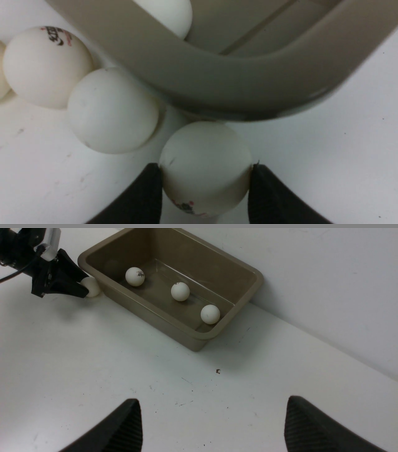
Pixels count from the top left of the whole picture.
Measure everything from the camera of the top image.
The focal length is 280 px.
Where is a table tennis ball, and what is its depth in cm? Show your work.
Location: (47, 66)
Endpoints: (20, 97), (68, 31)
Size in pixels = sqrt((68 - 20)^2 + (97 - 31)^2) = 82 px
Physical size ≈ 3.7 cm
Depth = focal length * physical size / size in pixels = 280 * 3.7 / 82 = 12.6 cm
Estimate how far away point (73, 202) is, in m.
0.126
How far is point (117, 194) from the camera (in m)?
0.129
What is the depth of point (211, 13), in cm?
17.9
